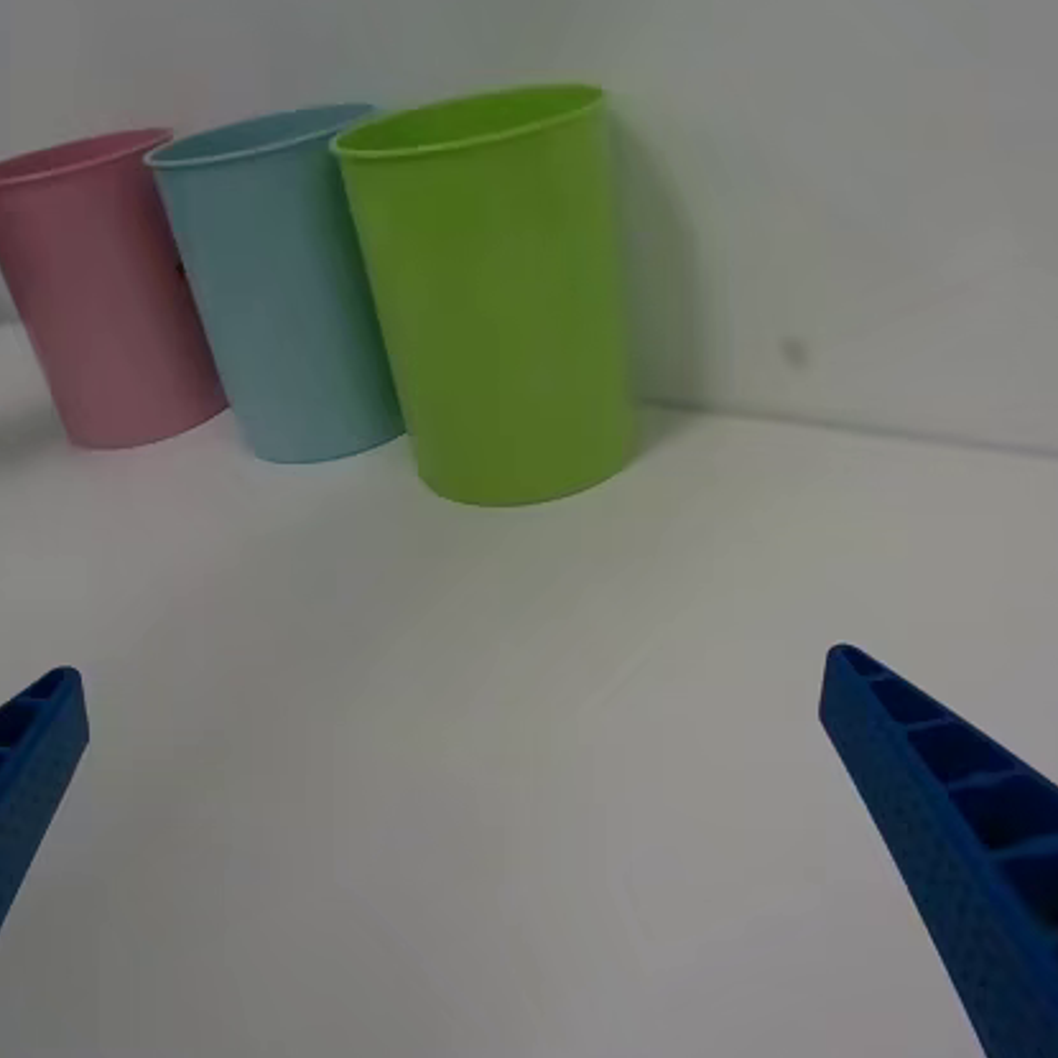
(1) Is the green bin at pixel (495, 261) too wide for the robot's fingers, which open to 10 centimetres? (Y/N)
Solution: Y
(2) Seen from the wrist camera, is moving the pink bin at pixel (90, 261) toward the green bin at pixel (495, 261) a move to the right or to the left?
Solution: right
